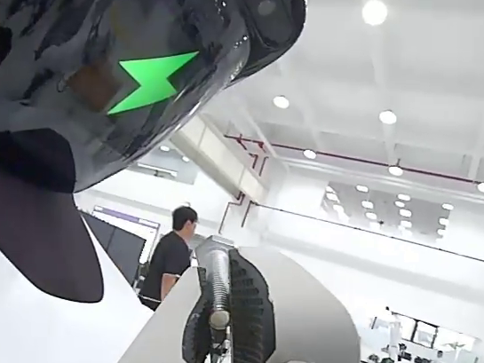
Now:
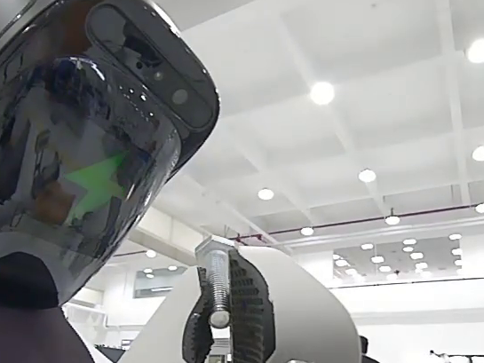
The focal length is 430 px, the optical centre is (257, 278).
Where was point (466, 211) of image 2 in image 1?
[468, 185]
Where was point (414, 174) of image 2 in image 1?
[433, 131]
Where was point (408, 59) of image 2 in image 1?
[473, 7]
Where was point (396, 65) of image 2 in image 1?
[459, 10]
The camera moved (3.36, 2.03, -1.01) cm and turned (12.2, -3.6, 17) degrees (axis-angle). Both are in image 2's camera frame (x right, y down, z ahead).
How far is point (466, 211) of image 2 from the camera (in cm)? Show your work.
In image 1: (468, 185)
Lens distortion: too large to triangulate
Estimated depth ≈ 713.7 cm
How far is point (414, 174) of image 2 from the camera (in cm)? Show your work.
In image 1: (433, 131)
Lens distortion: too large to triangulate
Estimated depth ≈ 611.4 cm
